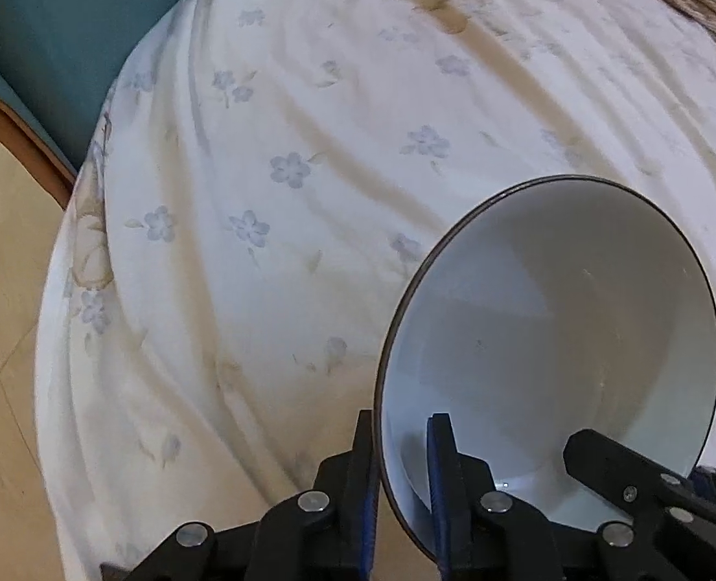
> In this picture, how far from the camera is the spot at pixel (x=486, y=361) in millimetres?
129mm.
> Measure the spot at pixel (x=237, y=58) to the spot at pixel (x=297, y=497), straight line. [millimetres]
258mm.
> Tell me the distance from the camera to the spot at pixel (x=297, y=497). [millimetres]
76mm.
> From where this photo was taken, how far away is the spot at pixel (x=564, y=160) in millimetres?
224mm.
